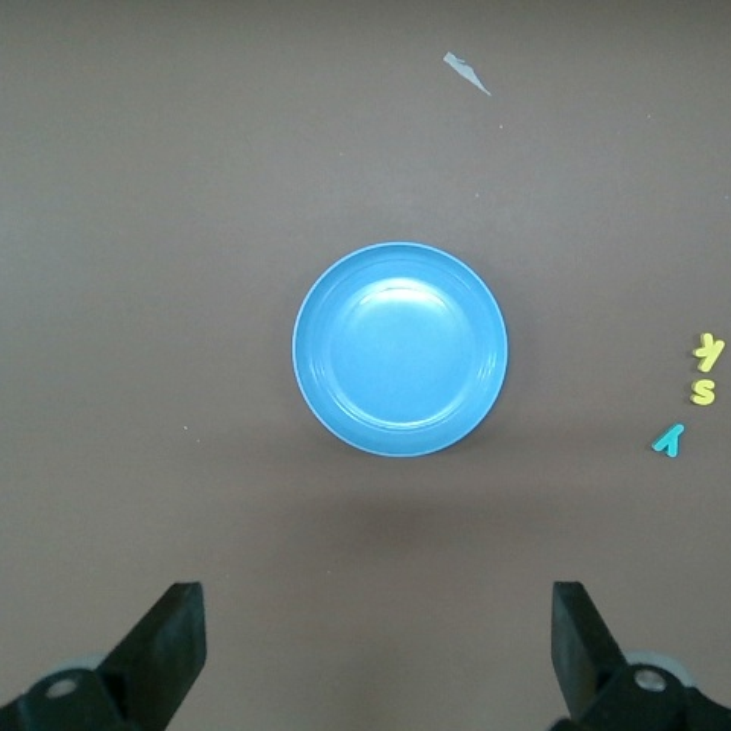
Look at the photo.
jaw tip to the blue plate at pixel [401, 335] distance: 403 millimetres
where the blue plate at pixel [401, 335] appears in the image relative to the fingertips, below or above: above
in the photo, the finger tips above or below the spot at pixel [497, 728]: above
